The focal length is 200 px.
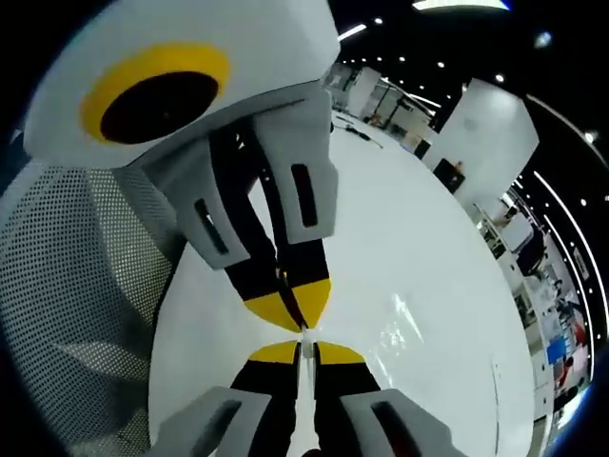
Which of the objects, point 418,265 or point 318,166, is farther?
point 418,265

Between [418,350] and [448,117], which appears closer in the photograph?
[418,350]

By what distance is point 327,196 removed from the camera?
81 mm

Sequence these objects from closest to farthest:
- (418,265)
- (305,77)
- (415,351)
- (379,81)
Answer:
1. (305,77)
2. (415,351)
3. (418,265)
4. (379,81)

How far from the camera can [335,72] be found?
12.637ft

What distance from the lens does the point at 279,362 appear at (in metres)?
0.080

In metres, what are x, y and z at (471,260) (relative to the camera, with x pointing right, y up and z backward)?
(0.555, -0.063, -0.499)

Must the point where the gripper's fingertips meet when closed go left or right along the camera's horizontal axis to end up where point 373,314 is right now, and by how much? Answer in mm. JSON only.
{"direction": "right", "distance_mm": 74}

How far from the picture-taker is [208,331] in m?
0.151

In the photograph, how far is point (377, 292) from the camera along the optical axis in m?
0.256

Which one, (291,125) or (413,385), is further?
(413,385)

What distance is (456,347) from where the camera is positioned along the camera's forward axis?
0.782 ft

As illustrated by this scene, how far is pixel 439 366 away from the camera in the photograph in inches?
8.05

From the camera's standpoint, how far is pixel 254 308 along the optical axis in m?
0.110

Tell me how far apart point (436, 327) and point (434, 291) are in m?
0.077

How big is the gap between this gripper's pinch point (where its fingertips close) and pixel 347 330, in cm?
9.5

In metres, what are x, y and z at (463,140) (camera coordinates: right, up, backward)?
(1.906, 1.217, -1.615)

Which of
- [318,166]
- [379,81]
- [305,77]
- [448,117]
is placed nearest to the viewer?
[305,77]

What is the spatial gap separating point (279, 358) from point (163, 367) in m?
0.122

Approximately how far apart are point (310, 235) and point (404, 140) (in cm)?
556.9

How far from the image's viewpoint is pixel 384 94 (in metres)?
3.973

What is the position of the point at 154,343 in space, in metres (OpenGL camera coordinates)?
(-0.131, -0.089, -0.121)

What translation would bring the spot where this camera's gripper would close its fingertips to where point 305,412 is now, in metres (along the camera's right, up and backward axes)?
(-0.011, -0.097, -0.003)

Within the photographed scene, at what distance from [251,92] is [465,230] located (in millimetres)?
961

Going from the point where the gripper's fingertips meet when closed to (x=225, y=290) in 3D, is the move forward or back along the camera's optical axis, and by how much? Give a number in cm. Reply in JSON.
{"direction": "forward", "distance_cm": 5.6}

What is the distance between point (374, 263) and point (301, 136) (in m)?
0.262

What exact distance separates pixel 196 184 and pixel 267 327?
0.149m
